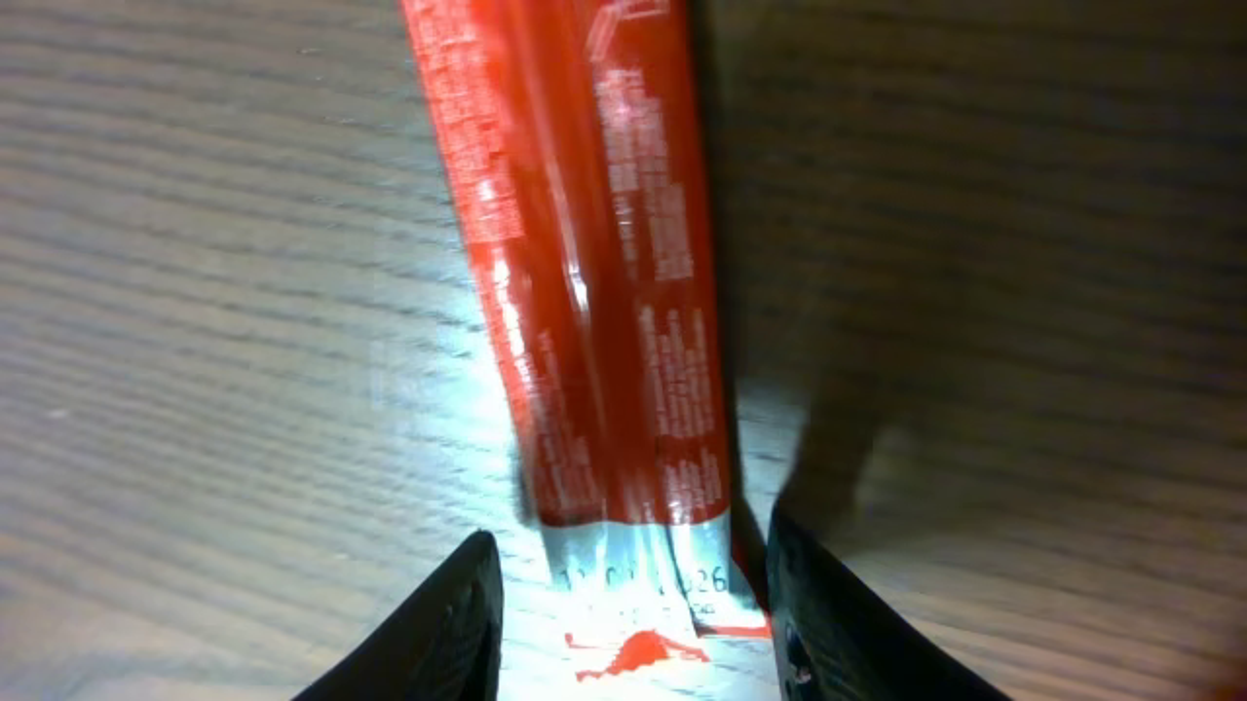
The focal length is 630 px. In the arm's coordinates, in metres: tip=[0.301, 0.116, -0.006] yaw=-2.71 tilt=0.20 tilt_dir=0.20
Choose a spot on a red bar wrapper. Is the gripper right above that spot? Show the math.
Red bar wrapper: pixel (556, 76)
Going straight down, the gripper lands at: (616, 578)
Error right in the picture ~ -0.008 m
Error up in the picture ~ 0.070 m
Picture right, in the arm's axes = (cos(yaw), sin(yaw)) = (cos(-2.71), sin(-2.71)) = (-0.908, -0.418)
Picture up, in the arm's axes = (-sin(yaw), cos(yaw)) = (0.418, -0.908)
Move = error right * picture right + error up * picture up = -0.008 * (-0.908, -0.418) + 0.070 * (0.418, -0.908) = (0.037, -0.060) m
New position = tip + move = (0.301, 0.116) + (0.037, -0.060) = (0.338, 0.056) m
Length of the move = sqrt(0.037**2 + (-0.060)**2) = 0.070 m
Lined up (within 0.02 m)? 0.070 >= 0.02, so no
